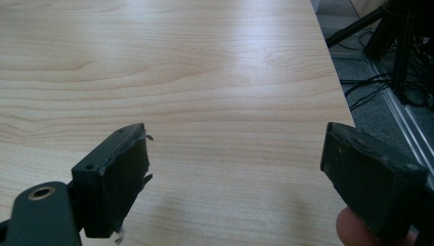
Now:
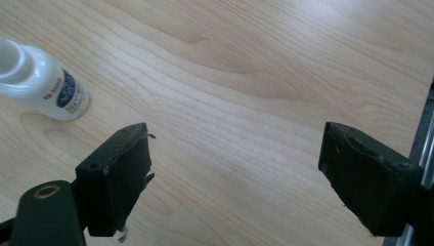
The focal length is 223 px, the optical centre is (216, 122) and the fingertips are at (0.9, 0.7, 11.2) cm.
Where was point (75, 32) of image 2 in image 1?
out of view
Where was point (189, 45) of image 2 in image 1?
[76, 71]
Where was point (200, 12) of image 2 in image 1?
[84, 47]
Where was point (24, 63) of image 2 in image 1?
out of view
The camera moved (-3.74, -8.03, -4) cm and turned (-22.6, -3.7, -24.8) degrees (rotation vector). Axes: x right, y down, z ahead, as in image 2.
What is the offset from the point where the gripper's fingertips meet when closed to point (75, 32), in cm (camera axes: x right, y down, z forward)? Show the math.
Match in image 1: out of view, so can't triangulate
Estimated depth ~ 17.5 cm
Right of the camera ~ -11.2 cm
Down from the camera ~ -7.2 cm
Offset = (right, down, depth) - fingertips = (-11.2, -7.2, 17.5) - (0.9, 0.7, 11.2) = (-12.1, -7.9, 6.3) cm
Between the fingers? no
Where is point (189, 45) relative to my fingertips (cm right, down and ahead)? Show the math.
Match in image 1: (76, 71)
Lens distortion: small
Without the rotation = (76, 71) rotated by (22.6, 3.7, 24.8) degrees = (125, -99)
Disparity in y = -99 - 45 = -144 px
Pixels from centre = -99 - 122 = -221 px
Depth = (focal length * move down - pixels from centre * move ahead) / disparity = (223 * (-8.03) - (-221) * (-4)) / (-144) = (-1790.69 - 884) / (-144) = -2674.69 / (-144) = 18.6 cm
Right of the camera = (x - centre x) * depth / focal length = (189 - 216) * 18.6 / 223 = -2.3 cm
Down from the camera = (y - centre y) * depth / focal length = (45 - 122) * 18.6 / 223 = -6.4 cm
Offset = (right, down, depth) - fingertips = (-2.3, -6.4, 18.6) - (0.9, 0.7, 11.2) = (-3.2, -7.1, 7.4) cm
Between the fingers? no
